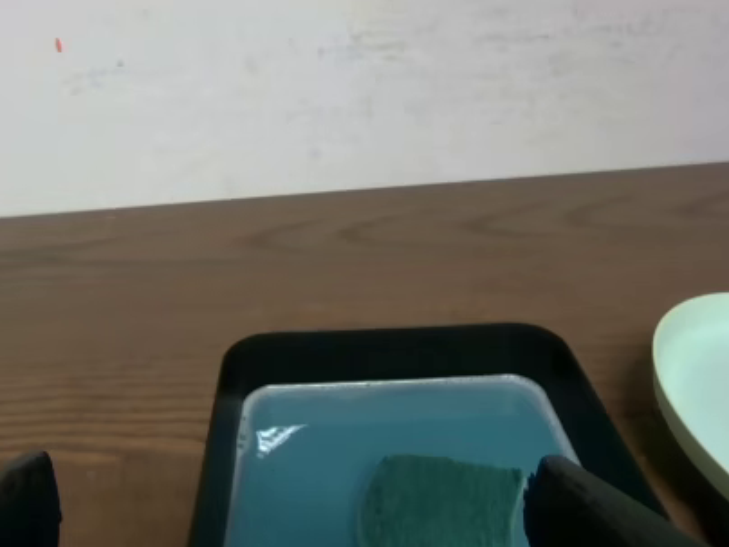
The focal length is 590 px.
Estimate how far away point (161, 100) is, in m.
0.56
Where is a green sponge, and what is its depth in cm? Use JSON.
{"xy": [435, 519], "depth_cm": 24.2}
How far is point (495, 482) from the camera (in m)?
0.25
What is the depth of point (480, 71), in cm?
55.3
